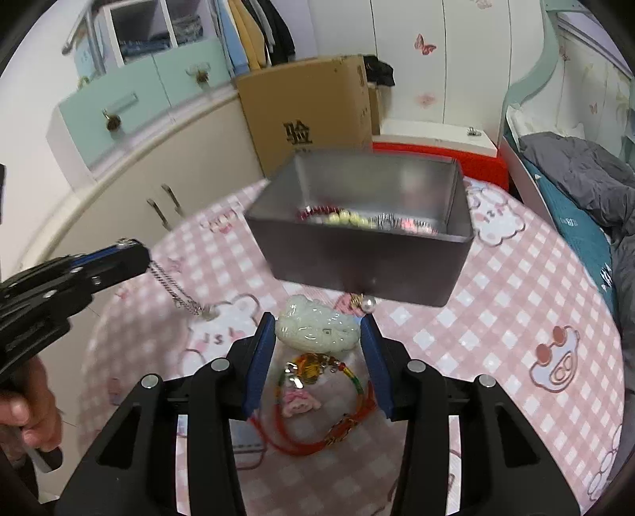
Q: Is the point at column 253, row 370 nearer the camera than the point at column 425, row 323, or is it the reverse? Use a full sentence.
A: Of the point at column 253, row 370 and the point at column 425, row 323, nearest the camera position is the point at column 253, row 370.
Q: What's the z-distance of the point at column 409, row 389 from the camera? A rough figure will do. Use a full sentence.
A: The point at column 409, row 389 appears at a camera distance of 0.07 m.
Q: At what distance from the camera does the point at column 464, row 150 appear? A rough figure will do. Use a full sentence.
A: The estimated depth of the point at column 464, row 150 from the camera is 0.99 m.
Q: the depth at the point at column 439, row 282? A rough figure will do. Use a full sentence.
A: From where the picture was taken, the point at column 439, row 282 is about 0.14 m away.
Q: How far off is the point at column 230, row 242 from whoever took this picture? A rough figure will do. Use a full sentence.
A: Measured from the camera, the point at column 230, row 242 is 0.25 m away.
